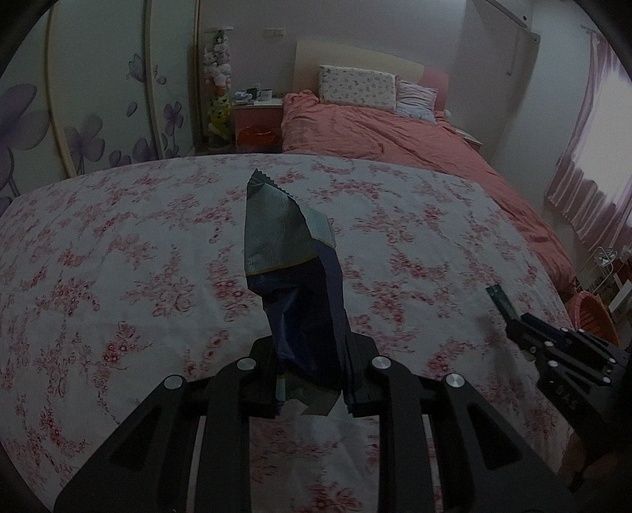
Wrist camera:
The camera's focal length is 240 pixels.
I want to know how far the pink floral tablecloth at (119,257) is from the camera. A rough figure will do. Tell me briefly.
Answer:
The pink floral tablecloth at (119,257) sits about 181 mm away.
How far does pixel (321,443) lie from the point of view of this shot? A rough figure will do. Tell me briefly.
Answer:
I'd say 112 mm.
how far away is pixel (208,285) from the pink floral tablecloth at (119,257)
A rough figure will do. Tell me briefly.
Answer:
Around 110 mm.
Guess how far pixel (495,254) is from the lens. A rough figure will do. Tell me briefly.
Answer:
I'd say 246 mm.
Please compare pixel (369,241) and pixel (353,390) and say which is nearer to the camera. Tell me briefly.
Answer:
The nearer one is pixel (353,390).
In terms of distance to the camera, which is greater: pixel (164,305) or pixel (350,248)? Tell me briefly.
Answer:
I'd go with pixel (350,248).
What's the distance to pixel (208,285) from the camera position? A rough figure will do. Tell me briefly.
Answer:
177 mm or so.
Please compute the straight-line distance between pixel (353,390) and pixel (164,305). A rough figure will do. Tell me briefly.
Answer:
They're about 156 mm apart.
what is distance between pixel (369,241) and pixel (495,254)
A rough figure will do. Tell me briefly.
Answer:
Looks like 177 mm.
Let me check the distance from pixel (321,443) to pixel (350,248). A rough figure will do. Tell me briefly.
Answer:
I'd say 163 mm.
